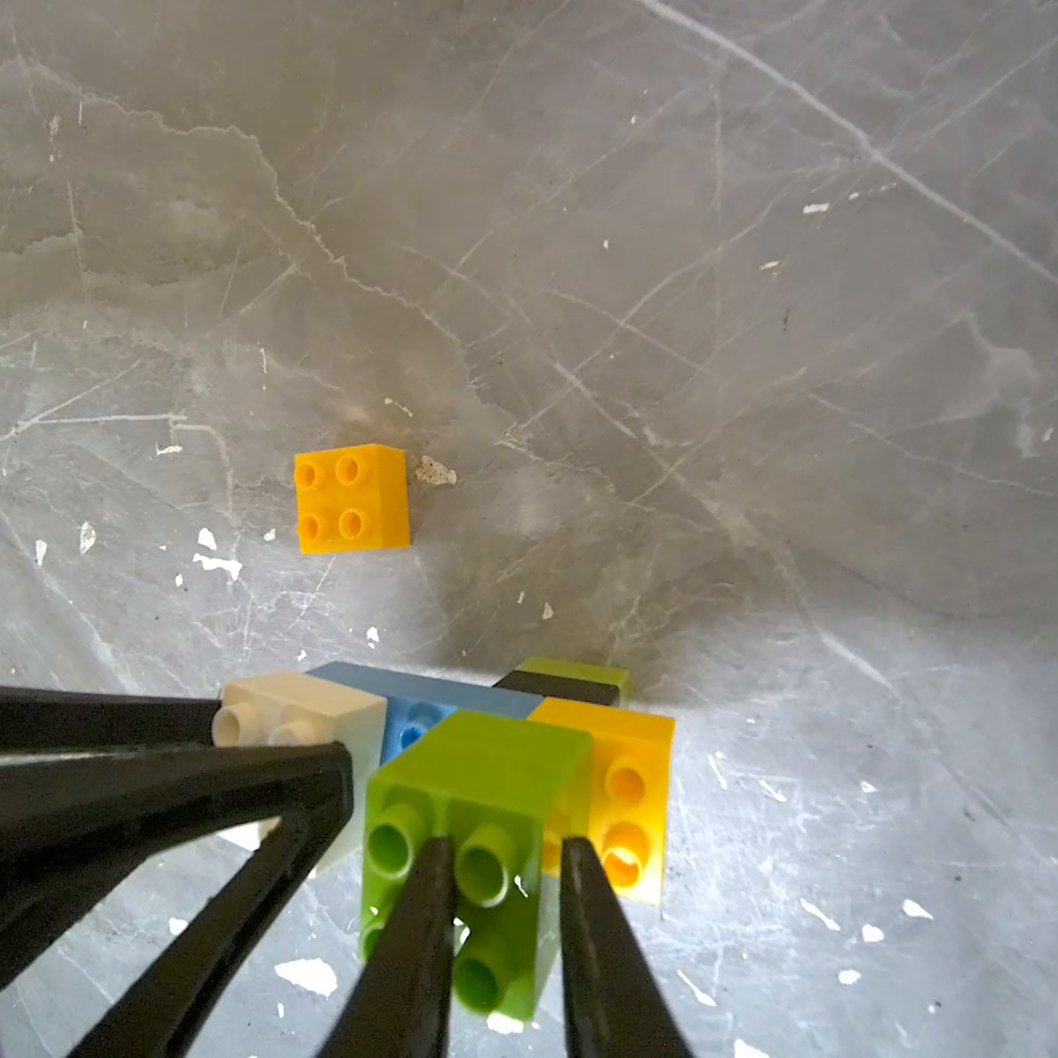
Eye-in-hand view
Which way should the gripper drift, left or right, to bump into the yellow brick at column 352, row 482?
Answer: left
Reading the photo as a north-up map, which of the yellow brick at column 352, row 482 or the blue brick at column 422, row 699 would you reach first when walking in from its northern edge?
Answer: the yellow brick
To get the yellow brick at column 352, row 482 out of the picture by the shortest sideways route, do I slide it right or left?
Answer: left
